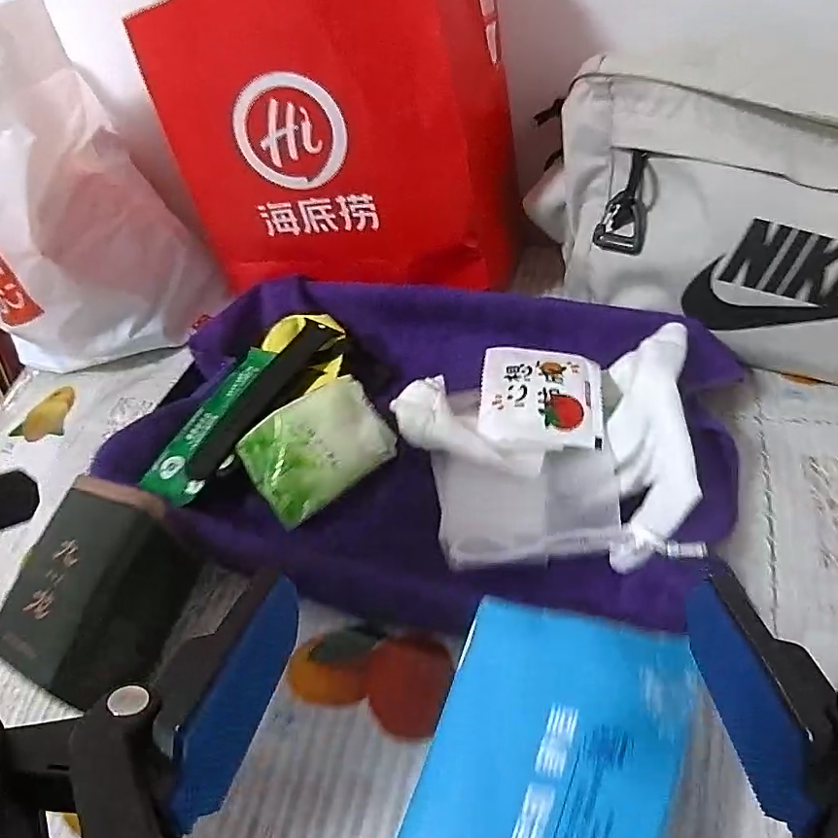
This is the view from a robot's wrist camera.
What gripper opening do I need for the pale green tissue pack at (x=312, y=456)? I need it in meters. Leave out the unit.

0.077

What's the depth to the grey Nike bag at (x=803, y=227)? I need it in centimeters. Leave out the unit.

29.5

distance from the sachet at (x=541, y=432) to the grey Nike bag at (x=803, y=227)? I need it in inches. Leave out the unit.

7.6

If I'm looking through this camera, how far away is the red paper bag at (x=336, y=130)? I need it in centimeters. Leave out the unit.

33.2

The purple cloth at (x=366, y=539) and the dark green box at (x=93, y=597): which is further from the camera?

purple cloth

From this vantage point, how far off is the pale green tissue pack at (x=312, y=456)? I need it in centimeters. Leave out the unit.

30.6

